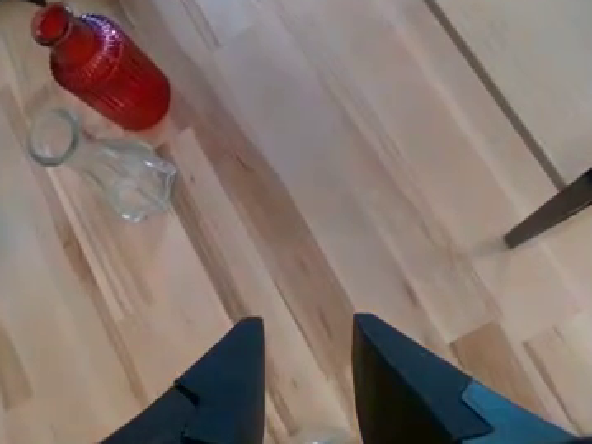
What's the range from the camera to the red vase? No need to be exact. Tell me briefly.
The distance from the camera to the red vase is 371 mm.

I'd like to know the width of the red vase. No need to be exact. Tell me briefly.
Width-wise, the red vase comes in at 55 mm.

